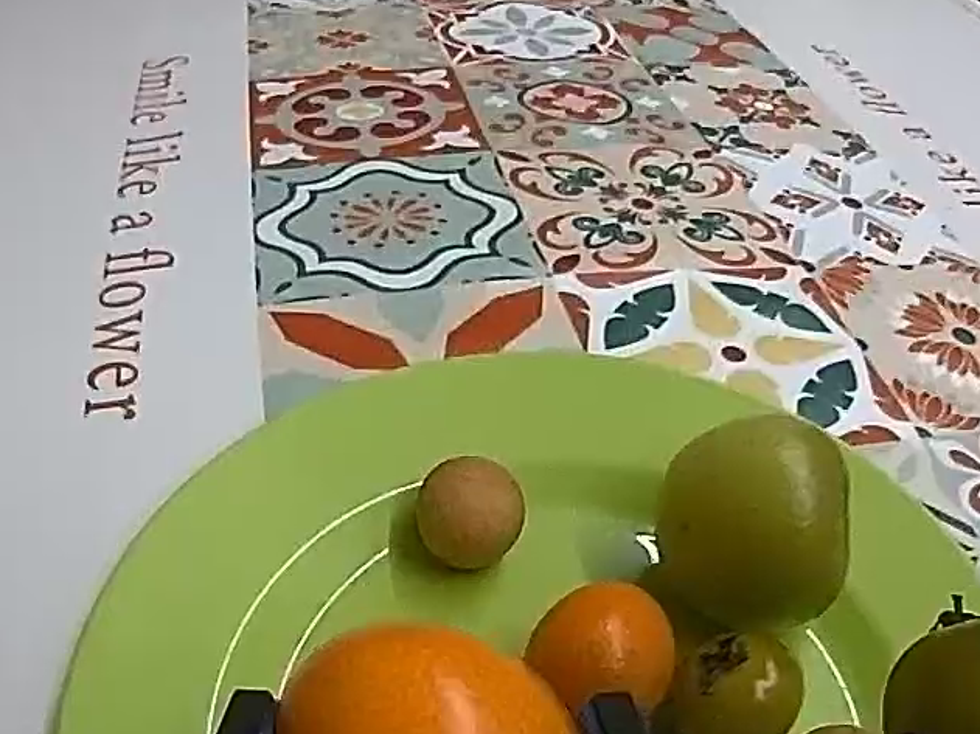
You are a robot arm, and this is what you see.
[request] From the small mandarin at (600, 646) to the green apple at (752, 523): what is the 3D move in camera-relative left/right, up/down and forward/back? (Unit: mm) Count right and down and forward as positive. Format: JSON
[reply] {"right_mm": 34, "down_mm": -24, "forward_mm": 5}
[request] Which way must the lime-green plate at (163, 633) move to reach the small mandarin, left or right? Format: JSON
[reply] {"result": "right"}
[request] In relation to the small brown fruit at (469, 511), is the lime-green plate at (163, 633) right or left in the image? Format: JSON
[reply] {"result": "left"}
